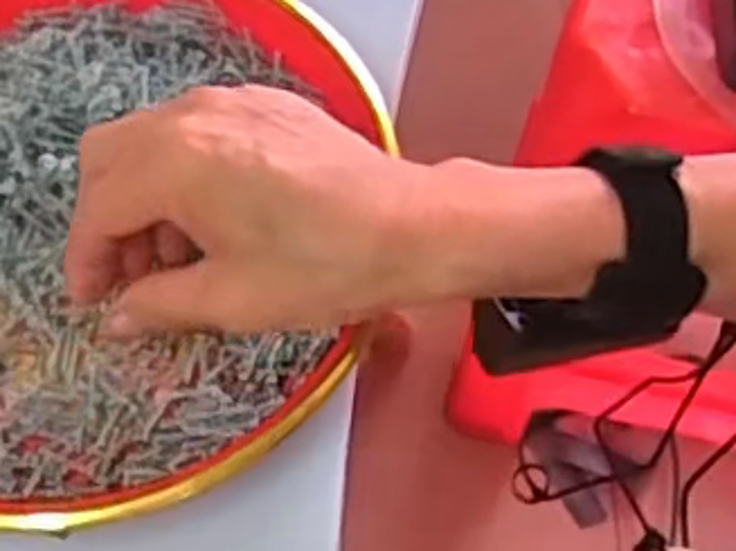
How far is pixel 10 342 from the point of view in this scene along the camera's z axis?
0.43 metres

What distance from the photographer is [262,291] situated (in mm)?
367

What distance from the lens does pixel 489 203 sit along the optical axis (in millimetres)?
371

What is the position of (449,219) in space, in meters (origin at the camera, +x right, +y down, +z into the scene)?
(0.023, -0.016, 0.363)

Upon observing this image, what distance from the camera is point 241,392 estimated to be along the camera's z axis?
1.378 feet

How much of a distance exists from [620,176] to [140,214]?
142mm

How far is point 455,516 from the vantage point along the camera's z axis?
1086mm

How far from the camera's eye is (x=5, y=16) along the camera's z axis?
1.622 ft

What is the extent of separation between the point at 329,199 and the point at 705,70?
505 mm

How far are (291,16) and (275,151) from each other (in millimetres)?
120

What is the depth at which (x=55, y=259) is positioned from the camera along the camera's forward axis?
0.45m

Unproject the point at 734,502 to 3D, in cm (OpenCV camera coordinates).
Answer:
(31.3, 19.4, 105.9)

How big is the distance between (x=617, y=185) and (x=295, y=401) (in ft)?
0.40

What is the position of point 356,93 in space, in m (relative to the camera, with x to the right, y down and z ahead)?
(-0.004, -0.066, 0.462)

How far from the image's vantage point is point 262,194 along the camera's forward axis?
14.04 inches

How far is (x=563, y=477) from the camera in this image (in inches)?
40.92
